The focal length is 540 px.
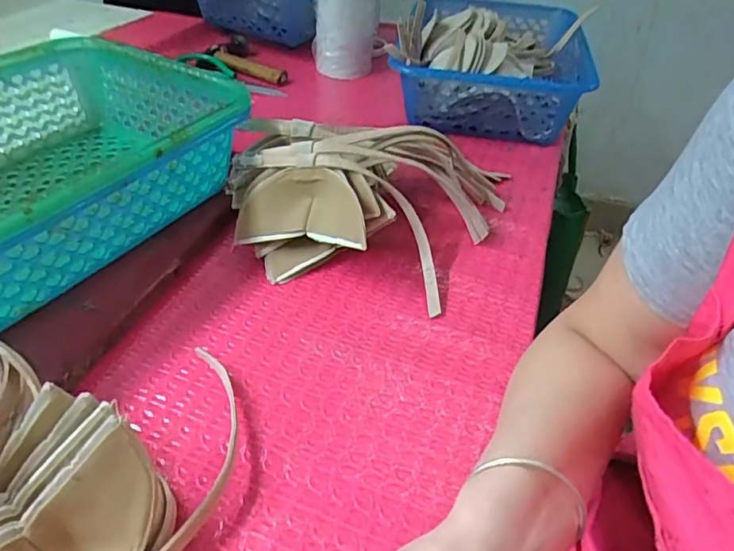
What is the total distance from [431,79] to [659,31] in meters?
1.182

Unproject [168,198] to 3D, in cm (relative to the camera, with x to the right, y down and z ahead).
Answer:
(-18.1, -7.0, 49.2)

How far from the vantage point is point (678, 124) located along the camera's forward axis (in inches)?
69.16

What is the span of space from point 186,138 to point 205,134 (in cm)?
2.6

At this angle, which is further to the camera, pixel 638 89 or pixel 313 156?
pixel 638 89

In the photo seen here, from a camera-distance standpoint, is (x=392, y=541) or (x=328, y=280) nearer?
(x=392, y=541)

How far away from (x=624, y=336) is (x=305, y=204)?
29.6 centimetres

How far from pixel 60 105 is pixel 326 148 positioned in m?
0.342

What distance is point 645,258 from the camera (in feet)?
0.943

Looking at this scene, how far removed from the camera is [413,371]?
422 millimetres

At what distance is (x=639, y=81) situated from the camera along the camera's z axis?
5.077 feet

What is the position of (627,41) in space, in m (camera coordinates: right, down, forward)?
(0.688, -0.617, 1.424)

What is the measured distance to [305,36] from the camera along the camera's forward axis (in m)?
0.914

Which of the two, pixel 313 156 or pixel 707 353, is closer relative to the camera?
pixel 707 353

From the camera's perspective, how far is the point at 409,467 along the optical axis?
0.361 m

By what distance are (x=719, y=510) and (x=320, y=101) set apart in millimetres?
763

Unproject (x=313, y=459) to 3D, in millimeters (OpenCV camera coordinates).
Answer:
(-36, 124, 363)

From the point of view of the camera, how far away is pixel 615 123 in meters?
1.595

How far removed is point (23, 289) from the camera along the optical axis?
398mm

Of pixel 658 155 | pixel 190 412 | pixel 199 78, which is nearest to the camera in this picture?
pixel 190 412

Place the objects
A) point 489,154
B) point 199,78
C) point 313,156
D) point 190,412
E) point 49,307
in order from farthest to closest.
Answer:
1. point 489,154
2. point 199,78
3. point 313,156
4. point 49,307
5. point 190,412

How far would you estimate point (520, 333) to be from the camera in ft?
1.509

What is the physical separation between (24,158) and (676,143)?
73.87 inches
